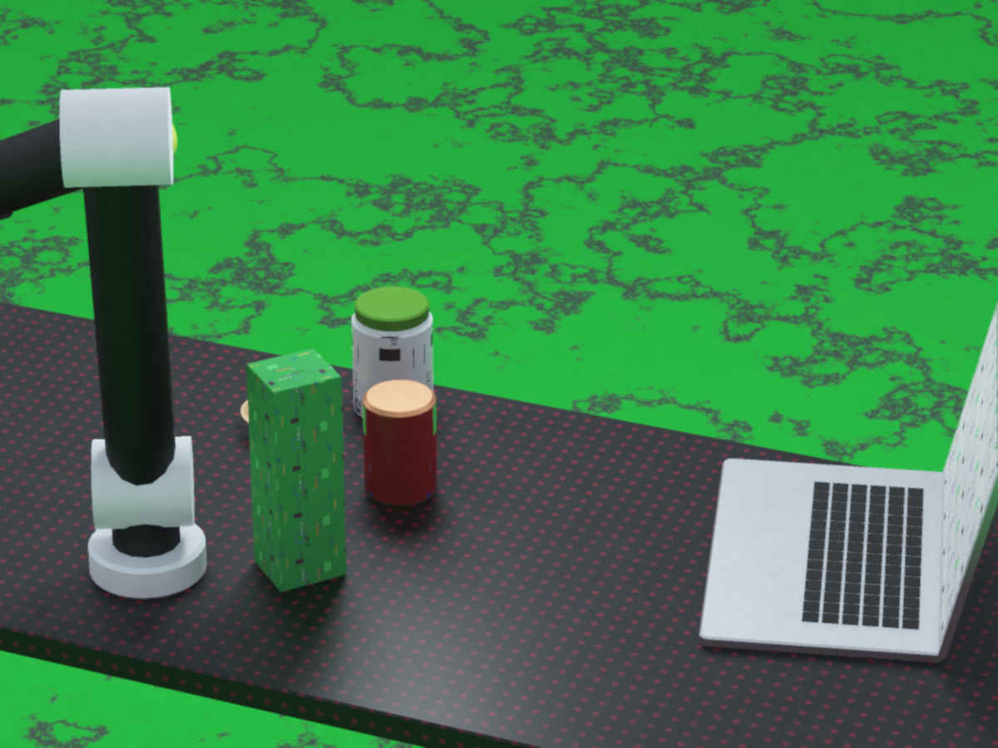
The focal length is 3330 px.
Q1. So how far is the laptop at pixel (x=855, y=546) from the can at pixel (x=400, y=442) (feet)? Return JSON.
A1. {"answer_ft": 1.5}

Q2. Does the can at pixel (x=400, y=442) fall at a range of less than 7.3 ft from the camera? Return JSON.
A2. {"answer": false}

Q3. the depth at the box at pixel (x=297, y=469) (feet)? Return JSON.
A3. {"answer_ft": 10.5}

